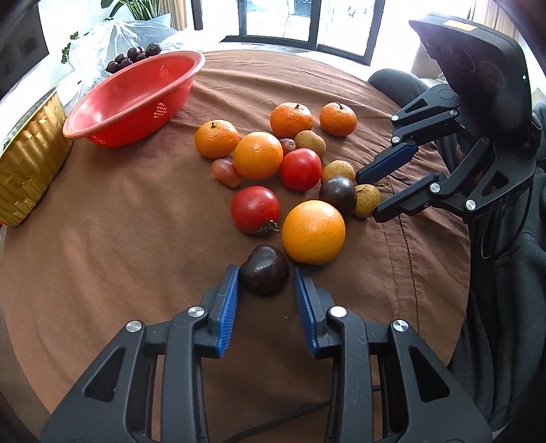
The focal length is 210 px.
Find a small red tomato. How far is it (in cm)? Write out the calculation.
Position in the image: (255, 207)
Endpoints: (230, 209), (279, 209)
Span in the image = 279 - 230 = 49 px
Physical span ≈ 3.1 cm
Depth = focal length · physical span / span in the image = 210 · 3.1 / 49 = 13.3 cm
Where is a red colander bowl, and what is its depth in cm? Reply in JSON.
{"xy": [141, 111], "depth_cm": 15.3}
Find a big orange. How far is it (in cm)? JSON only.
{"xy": [289, 119], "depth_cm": 16.8}
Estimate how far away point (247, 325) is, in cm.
11.5
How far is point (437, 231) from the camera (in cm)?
14.5
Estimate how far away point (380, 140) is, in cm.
20.2
